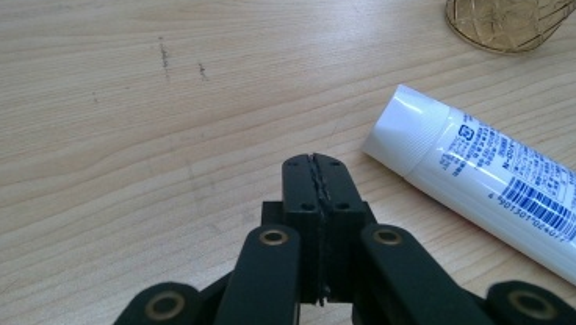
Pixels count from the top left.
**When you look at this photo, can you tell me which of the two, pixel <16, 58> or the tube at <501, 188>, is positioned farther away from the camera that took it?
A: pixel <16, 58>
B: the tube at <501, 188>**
A: pixel <16, 58>

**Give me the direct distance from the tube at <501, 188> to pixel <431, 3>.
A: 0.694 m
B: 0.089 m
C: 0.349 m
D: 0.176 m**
D: 0.176 m

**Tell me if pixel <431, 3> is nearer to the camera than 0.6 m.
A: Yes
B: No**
A: Yes

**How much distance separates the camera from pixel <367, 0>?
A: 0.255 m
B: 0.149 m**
A: 0.255 m

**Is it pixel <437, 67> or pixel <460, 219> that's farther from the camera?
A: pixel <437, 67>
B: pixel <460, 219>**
A: pixel <437, 67>

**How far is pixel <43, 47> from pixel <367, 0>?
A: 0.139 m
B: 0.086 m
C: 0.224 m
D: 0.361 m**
C: 0.224 m

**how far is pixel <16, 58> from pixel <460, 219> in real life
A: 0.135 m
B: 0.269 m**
B: 0.269 m

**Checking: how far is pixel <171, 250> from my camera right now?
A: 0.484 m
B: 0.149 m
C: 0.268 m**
B: 0.149 m

